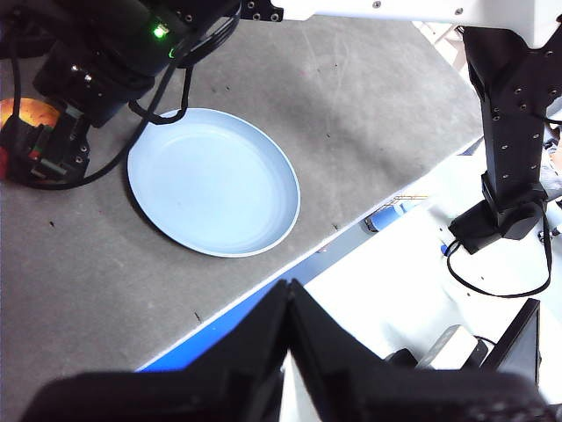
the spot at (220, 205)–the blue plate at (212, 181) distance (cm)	3.1
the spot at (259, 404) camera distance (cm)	7.9
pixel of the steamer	no steamer visible
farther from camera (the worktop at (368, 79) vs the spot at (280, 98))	worktop at (368, 79)
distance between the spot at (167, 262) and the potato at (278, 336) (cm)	no potato in view
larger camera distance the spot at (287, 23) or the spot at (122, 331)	spot at (287, 23)
